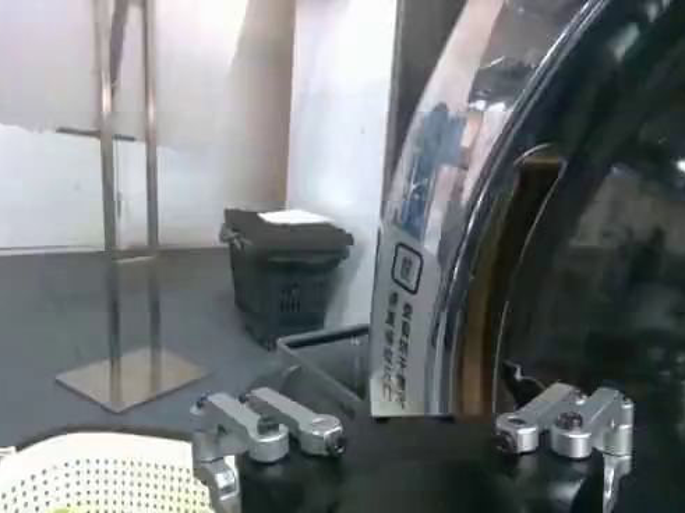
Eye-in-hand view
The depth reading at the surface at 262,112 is 305 cm.
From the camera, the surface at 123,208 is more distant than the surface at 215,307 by 48 cm.
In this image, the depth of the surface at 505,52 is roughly 16 cm.
